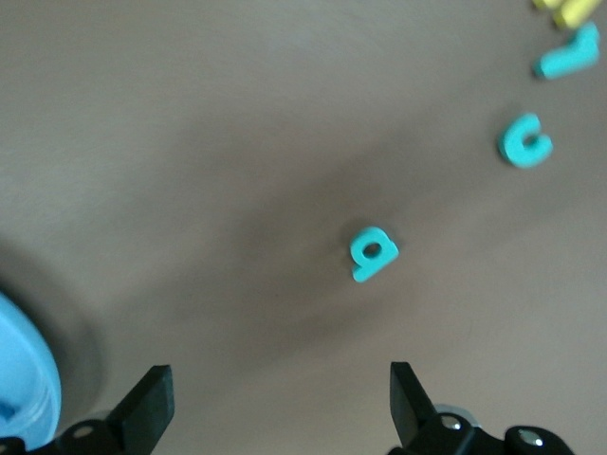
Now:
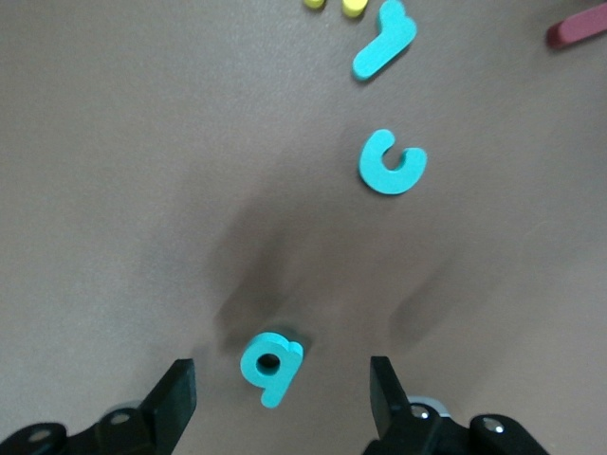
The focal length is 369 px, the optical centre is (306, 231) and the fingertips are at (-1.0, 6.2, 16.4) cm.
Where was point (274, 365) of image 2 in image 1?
[374, 253]
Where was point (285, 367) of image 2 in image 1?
[382, 256]
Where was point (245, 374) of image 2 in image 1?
[352, 251]
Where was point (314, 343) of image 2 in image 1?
[407, 246]
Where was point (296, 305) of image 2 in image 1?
[404, 216]
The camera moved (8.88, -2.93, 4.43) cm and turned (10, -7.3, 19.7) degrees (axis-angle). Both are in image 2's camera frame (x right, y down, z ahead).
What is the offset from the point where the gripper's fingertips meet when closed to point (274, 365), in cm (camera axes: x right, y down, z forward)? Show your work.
Match in image 1: (374, 253)
Lens distortion: small
Without the rotation = (374, 253) rotated by (-10, 7.3, -19.7) degrees = (440, 285)
Disparity in x = 440 − 274 = 166 px
Pixels from centre = 440 − 306 = 134 px
Depth = (focal length × move right − pixels from centre × move ahead) ÷ disparity = (369 × 8.88 − 134 × 4.43) ÷ 166 = (3276.72 − 593.62) ÷ 166 = 2683.1 ÷ 166 = 16.2 cm
Right of the camera = (x − centre x) × depth ÷ focal length = (274 − 306) × 16.2 ÷ 369 = -1.4 cm
Down from the camera = (y − centre y) × depth ÷ focal length = (365 − 231) × 16.2 ÷ 369 = 5.9 cm
Offset = (right, down, depth) − fingertips = (-1.4, 5.9, 16.2) − (-1.0, 6.2, 16.4) = (-0.4, -0.3, -0.2) cm
Between the fingers? yes
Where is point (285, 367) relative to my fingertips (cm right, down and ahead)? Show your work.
Match in image 1: (382, 256)
Lens distortion: small
Without the rotation = (382, 256) rotated by (-10, 7.3, -19.7) degrees = (450, 286)
Disparity in x = 450 − 285 = 165 px
Pixels from centre = 450 − 306 = 144 px
Depth = (focal length × move right − pixels from centre × move ahead) ÷ disparity = (369 × 8.88 − 144 × 4.43) ÷ 165 = (3276.72 − 637.92) ÷ 165 = 2638.8 ÷ 165 = 16.0 cm
Right of the camera = (x − centre x) × depth ÷ focal length = (285 − 306) × 16.0 ÷ 369 = -0.9 cm
Down from the camera = (y − centre y) × depth ÷ focal length = (367 − 231) × 16.0 ÷ 369 = 5.9 cm
Offset = (right, down, depth) − fingertips = (-0.9, 5.9, 16.0) − (-1.0, 6.2, 16.4) = (0.1, -0.3, -0.4) cm
Between the fingers? yes
